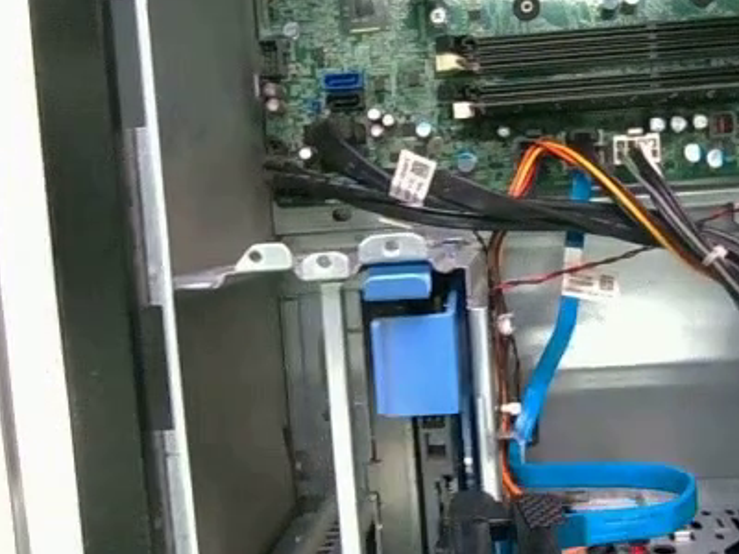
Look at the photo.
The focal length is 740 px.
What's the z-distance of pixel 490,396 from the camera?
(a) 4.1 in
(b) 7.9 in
b
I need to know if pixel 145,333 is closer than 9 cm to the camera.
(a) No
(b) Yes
a
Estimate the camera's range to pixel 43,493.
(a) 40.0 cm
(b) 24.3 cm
a
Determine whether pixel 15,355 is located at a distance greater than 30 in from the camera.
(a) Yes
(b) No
b
